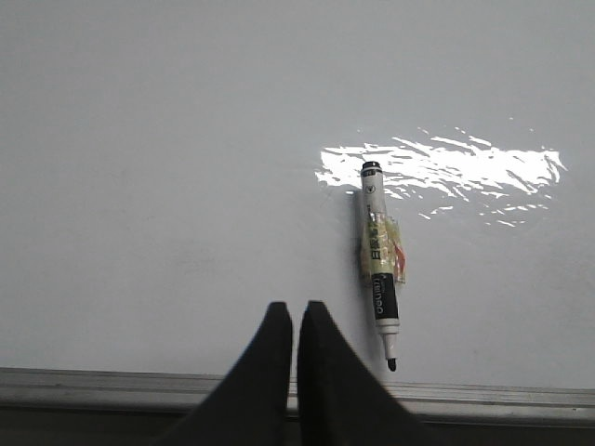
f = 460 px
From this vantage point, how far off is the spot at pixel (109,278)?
About 30.4cm.

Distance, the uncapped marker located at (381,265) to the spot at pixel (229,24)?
About 24.7cm.

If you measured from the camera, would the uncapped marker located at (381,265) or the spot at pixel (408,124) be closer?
The uncapped marker located at (381,265).

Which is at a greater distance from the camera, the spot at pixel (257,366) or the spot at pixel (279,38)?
The spot at pixel (279,38).

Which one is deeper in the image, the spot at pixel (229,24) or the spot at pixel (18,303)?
The spot at pixel (229,24).

